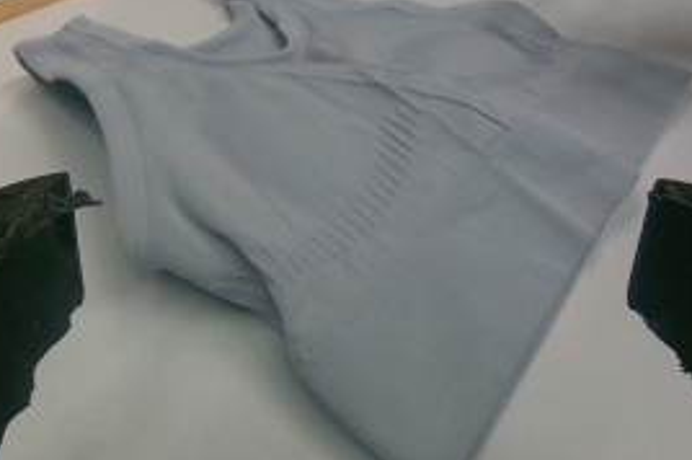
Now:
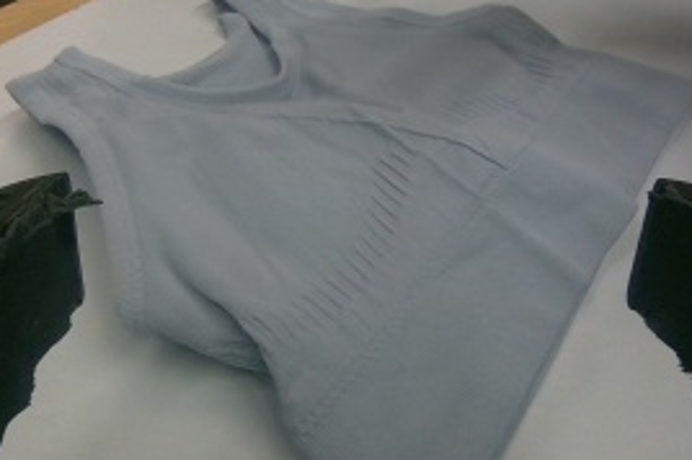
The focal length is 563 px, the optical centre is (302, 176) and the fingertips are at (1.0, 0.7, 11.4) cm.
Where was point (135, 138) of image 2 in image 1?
[144, 87]
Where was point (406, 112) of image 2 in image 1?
[412, 76]
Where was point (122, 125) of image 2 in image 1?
[132, 75]
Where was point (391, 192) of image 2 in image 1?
[398, 147]
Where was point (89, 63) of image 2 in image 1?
[98, 29]
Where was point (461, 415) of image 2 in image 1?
[468, 355]
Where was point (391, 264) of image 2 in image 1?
[397, 213]
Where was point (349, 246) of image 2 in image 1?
[356, 194]
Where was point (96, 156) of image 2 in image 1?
[105, 100]
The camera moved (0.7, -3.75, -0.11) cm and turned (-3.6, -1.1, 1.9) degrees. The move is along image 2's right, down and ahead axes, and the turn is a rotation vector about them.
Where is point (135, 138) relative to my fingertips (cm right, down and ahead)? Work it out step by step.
Same point in image 1: (144, 87)
Lens distortion: small
Without the rotation = (144, 87) rotated by (3.6, 1.1, -1.9) degrees = (150, 56)
Parallax in y = 56 - 138 = -82 px
Pixels from centre = 56 - 176 = -120 px
Depth = (focal length * move down - pixels from centre * move ahead) / parallax = (563 * (-3.75) - (-120) * (-0.11)) / (-82) = (-2111.25 - 13.2) / (-82) = -2124.45 / (-82) = 25.9 cm
Right of the camera = (x - centre x) * depth / focal length = (135 - 302) * 25.9 / 563 = -7.7 cm
Down from the camera = (y - centre y) * depth / focal length = (138 - 176) * 25.9 / 563 = -1.7 cm
Offset = (right, down, depth) - fingertips = (-7.7, -1.7, 25.9) - (1.0, 0.7, 11.4) = (-8.7, -2.4, 14.5) cm
Between the fingers? no
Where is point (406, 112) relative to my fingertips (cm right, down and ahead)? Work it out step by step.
Same point in image 1: (412, 76)
Lens distortion: small
Without the rotation = (412, 76) rotated by (3.6, 1.1, -1.9) degrees = (421, 35)
Parallax in y = 35 - 112 = -77 px
Pixels from centre = 35 - 176 = -141 px
Depth = (focal length * move down - pixels from centre * move ahead) / parallax = (563 * (-3.75) - (-141) * (-0.11)) / (-77) = (-2111.25 - 15.51) / (-77) = -2126.76 / (-77) = 27.6 cm
Right of the camera = (x - centre x) * depth / focal length = (406 - 302) * 27.6 / 563 = 5.1 cm
Down from the camera = (y - centre y) * depth / focal length = (112 - 176) * 27.6 / 563 = -3.1 cm
Offset = (right, down, depth) - fingertips = (5.1, -3.1, 27.6) - (1.0, 0.7, 11.4) = (4.1, -3.8, 16.2) cm
Between the fingers? no
